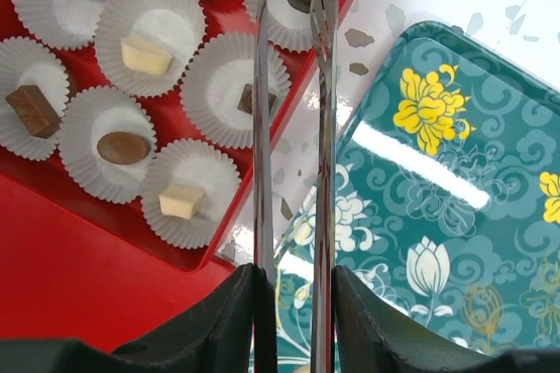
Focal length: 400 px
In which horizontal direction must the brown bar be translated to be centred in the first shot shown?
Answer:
right
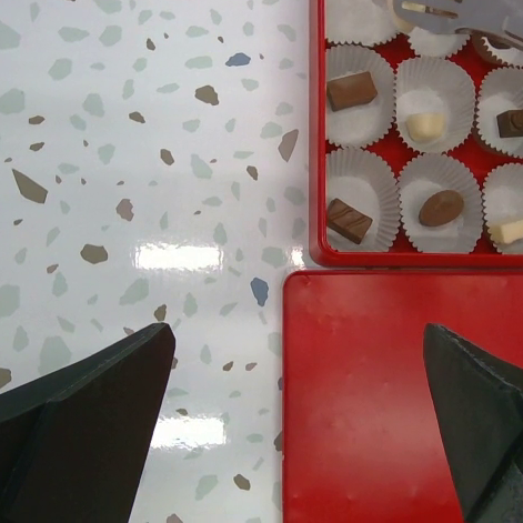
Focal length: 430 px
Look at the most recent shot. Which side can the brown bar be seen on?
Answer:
right
